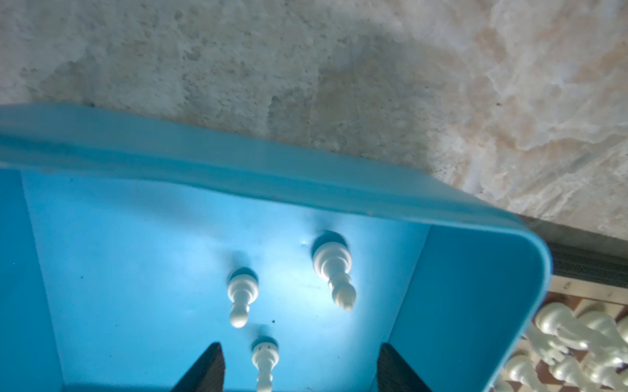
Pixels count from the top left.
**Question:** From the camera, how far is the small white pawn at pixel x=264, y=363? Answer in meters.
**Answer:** 0.135 m, roughly.

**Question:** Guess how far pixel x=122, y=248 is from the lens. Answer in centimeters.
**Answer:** About 11.2 cm.

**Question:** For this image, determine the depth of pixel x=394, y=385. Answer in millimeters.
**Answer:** Around 76 mm.

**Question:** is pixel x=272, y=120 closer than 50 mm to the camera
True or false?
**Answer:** False.

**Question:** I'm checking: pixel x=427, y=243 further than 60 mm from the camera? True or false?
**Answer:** True.

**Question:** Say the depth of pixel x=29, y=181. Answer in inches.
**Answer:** It's about 3.8 in away.

